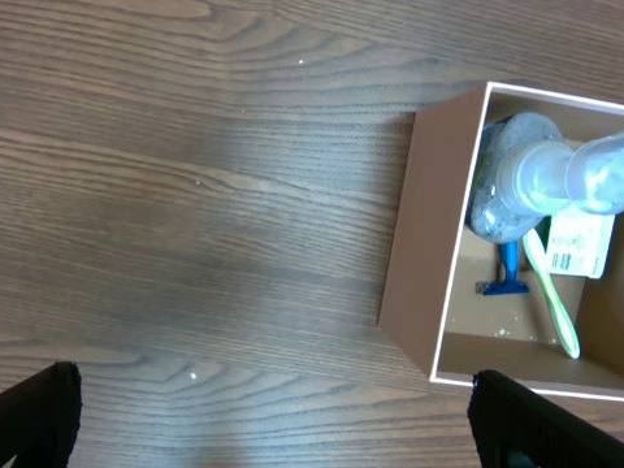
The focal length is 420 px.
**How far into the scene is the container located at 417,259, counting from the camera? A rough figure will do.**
About 31 cm.

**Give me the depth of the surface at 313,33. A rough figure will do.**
About 33 cm.

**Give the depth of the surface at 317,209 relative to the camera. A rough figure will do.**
About 35 cm.

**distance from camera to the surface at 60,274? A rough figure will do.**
About 32 cm.

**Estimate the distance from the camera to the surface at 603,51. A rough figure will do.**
About 37 cm.

